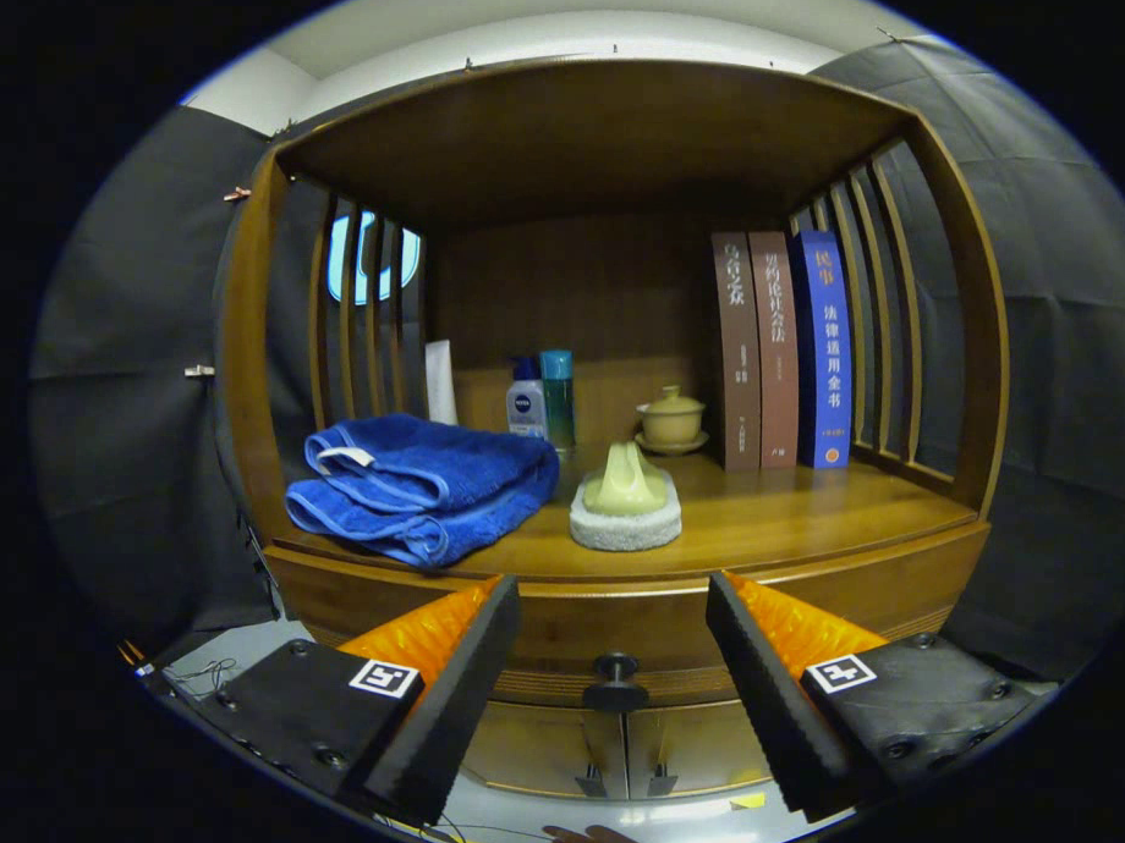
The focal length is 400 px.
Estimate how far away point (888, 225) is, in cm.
25.2
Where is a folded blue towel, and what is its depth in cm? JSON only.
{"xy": [420, 486], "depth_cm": 23.5}
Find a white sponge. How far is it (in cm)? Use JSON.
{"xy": [624, 499], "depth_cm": 23.7}
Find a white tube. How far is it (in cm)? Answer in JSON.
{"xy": [440, 381], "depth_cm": 44.8}
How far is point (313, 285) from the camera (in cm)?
26.6
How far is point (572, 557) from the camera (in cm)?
22.3
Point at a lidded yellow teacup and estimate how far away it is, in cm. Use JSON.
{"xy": [671, 419], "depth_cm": 43.0}
